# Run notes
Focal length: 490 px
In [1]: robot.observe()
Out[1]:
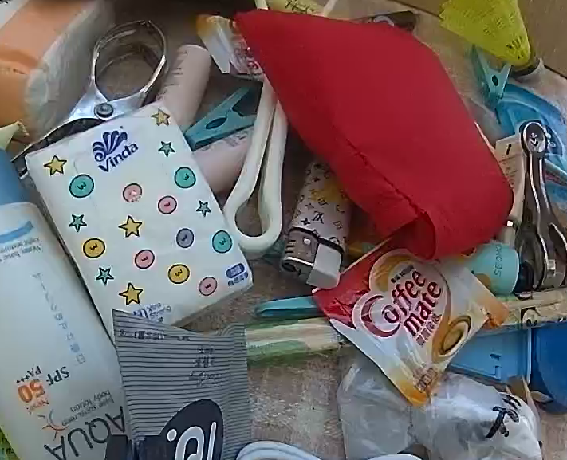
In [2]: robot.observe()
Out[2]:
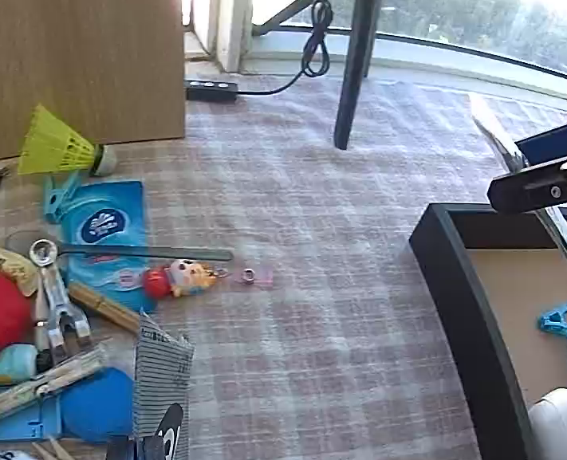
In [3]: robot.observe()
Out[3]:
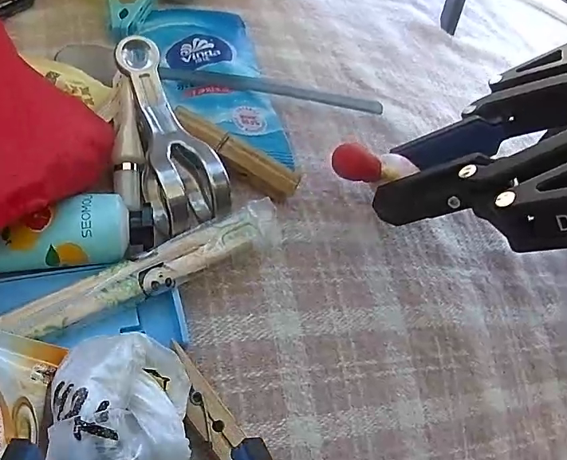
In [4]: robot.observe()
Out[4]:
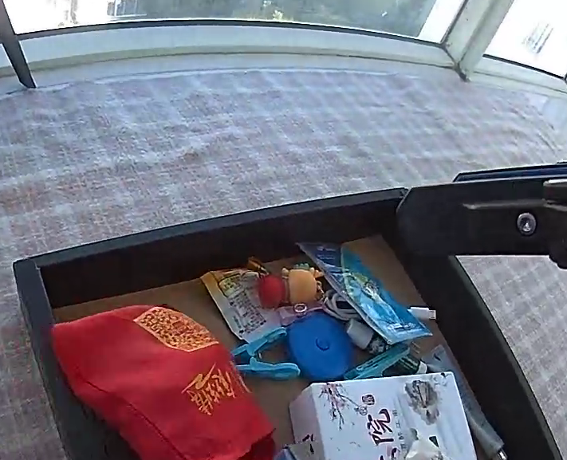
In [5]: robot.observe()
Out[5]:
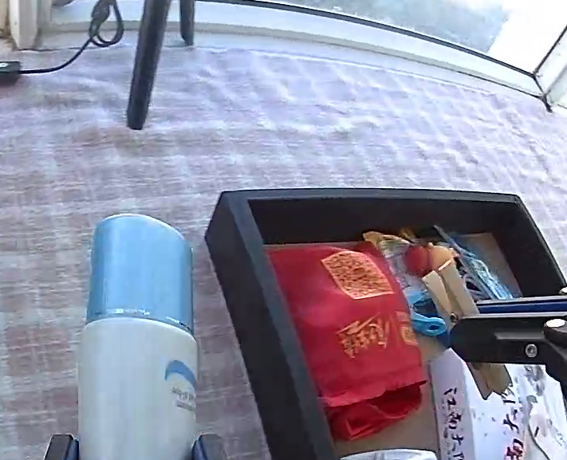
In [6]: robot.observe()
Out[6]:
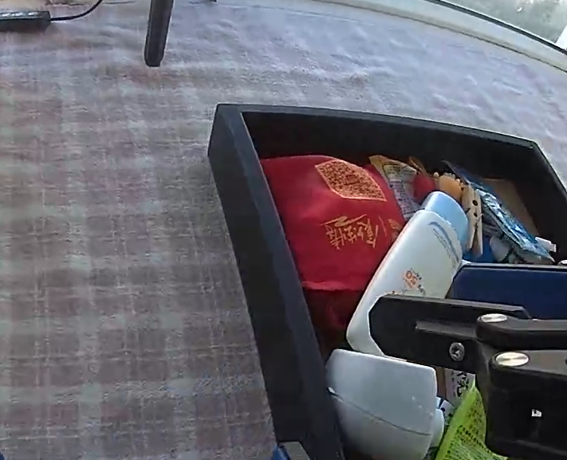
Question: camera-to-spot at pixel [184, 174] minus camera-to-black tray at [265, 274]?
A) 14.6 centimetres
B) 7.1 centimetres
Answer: B

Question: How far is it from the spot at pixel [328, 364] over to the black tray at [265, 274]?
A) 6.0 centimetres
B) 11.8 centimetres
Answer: A

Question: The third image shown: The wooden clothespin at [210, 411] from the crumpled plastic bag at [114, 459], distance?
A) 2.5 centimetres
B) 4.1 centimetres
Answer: B

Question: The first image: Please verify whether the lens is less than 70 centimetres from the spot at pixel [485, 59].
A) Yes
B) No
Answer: A

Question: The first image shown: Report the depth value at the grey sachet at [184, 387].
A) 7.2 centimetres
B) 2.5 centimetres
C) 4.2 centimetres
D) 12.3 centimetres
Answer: D

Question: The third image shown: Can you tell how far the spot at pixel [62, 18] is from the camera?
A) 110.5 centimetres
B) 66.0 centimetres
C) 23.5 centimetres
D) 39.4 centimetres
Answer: C

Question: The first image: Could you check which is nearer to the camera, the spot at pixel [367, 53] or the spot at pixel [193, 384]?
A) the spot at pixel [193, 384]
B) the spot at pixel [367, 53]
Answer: A

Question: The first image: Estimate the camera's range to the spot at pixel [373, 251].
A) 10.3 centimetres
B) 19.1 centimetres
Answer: B

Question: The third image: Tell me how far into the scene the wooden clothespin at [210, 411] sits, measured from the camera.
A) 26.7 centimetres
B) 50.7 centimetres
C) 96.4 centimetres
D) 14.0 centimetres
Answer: D

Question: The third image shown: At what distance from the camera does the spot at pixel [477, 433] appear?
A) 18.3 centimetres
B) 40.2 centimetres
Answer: A

